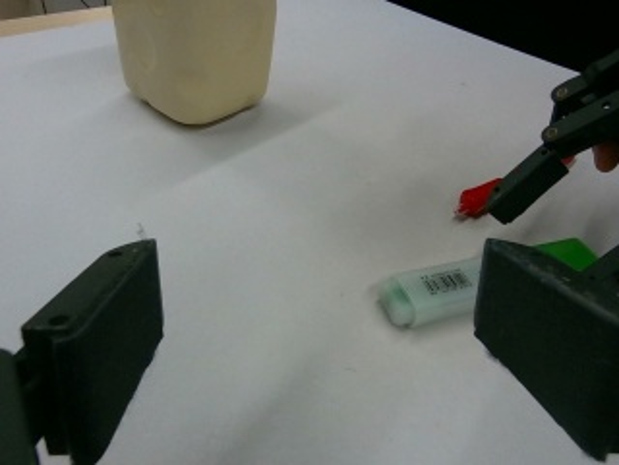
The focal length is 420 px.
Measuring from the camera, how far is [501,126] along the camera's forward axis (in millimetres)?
356

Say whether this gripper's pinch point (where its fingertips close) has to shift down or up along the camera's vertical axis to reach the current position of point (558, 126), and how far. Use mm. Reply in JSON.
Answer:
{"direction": "up", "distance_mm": 59}

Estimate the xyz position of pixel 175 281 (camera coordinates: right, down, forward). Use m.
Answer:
(-0.061, 0.022, 0.187)

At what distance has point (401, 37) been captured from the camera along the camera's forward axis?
0.483 m

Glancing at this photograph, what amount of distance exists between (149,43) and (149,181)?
0.272 ft

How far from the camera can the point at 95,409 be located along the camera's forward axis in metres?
0.066

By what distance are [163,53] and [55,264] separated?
0.136m

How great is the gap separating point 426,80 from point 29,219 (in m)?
0.348

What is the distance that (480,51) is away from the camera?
1.599 ft

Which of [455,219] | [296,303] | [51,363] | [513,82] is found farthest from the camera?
[513,82]

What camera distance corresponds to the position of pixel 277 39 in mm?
424

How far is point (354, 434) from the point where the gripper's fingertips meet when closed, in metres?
0.077

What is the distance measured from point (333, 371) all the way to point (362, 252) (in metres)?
0.071

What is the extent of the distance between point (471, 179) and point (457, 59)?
0.749ft

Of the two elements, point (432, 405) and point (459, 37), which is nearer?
point (432, 405)

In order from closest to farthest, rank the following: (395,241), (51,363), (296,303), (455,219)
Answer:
(51,363) < (296,303) < (395,241) < (455,219)

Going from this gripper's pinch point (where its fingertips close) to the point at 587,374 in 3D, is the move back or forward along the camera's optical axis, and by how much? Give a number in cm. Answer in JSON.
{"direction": "back", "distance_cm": 4.3}

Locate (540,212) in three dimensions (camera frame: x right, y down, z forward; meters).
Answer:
(0.148, -0.013, 0.277)

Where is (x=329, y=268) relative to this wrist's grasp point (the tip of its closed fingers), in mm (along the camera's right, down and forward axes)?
(7, 10, 96)

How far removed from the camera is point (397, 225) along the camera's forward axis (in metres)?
0.242

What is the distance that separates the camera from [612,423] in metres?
0.067

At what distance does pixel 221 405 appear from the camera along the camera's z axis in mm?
151

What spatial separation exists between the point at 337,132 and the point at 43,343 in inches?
10.58

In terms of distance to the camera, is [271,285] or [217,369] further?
[271,285]

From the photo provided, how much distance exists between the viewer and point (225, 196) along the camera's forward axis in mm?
235

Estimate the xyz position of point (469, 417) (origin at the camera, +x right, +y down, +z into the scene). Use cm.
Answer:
(6.2, 7.2, 16.5)
